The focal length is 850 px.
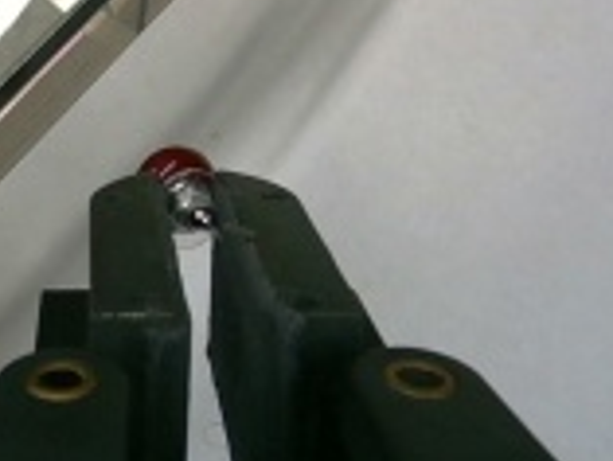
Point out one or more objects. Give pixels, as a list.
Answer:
- small red-headed pin [173,169]

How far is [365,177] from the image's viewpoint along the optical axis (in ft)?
0.567

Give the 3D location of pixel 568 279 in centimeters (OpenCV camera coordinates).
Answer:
(4.8, 0.9, 17.5)

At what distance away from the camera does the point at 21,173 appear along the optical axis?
161 mm

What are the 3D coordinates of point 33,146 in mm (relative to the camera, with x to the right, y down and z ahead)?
(-52, -16, 156)

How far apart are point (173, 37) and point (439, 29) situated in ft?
0.179

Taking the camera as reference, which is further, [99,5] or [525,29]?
[525,29]

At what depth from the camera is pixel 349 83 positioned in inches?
6.96

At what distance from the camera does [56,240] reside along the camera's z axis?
0.524ft

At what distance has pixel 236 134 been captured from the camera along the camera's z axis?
17.1 cm

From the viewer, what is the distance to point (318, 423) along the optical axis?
72mm

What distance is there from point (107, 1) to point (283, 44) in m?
0.070

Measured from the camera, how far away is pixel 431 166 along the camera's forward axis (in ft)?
0.577

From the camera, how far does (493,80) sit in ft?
0.597

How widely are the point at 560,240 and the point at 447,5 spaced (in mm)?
52

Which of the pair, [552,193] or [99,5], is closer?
[99,5]

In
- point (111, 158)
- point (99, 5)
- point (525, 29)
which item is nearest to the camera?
point (99, 5)

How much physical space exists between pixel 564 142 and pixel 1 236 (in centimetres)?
11.2
